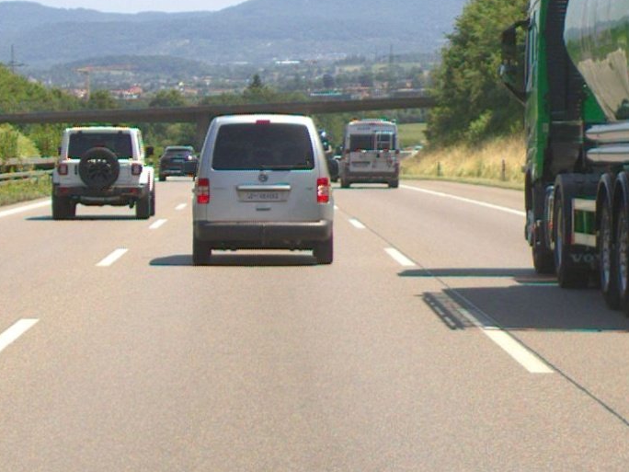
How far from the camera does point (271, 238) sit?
36667 millimetres

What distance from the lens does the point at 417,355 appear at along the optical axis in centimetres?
2191

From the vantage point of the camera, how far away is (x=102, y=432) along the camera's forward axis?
15985 mm

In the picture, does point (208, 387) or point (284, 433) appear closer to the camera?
point (284, 433)

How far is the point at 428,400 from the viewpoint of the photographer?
18.1m

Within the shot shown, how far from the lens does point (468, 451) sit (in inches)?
603

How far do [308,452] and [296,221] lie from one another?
21400 millimetres

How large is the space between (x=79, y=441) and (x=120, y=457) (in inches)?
34.0

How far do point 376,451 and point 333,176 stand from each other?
21.5 meters

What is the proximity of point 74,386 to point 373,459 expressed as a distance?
453 centimetres

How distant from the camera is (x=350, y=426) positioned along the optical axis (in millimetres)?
16461

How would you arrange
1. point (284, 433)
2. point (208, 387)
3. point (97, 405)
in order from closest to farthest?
point (284, 433) → point (97, 405) → point (208, 387)

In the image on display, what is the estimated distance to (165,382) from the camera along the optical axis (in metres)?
19.4

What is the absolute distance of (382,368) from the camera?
2054cm

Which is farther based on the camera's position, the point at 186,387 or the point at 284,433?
the point at 186,387

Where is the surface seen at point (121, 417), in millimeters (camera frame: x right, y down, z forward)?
(-1036, 971, 16973)

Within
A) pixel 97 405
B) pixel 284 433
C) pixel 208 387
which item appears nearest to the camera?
pixel 284 433

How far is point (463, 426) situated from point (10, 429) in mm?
2372

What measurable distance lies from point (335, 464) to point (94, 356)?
6868mm

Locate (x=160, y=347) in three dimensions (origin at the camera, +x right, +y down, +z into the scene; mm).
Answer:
(-1096, 789, 22456)

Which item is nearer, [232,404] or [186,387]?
[232,404]

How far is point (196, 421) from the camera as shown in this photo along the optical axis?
16746 millimetres

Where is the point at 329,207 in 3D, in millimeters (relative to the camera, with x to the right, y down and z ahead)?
(180, -332, 36800)
